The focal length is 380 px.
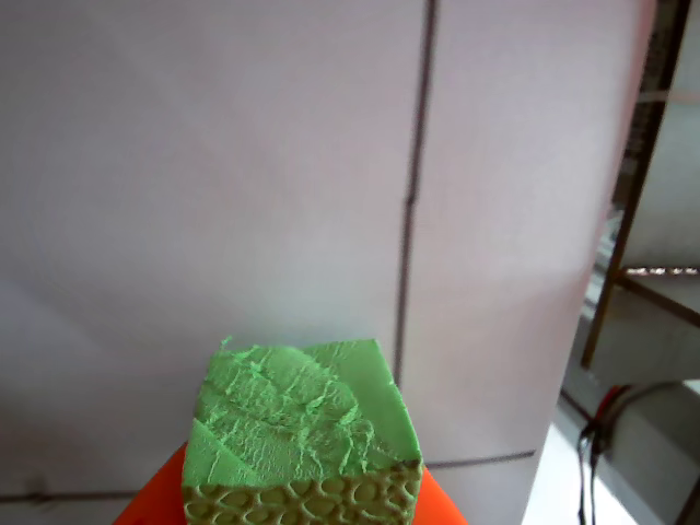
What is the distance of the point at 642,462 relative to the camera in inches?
6.81

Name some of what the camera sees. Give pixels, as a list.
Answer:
- block (301, 439)
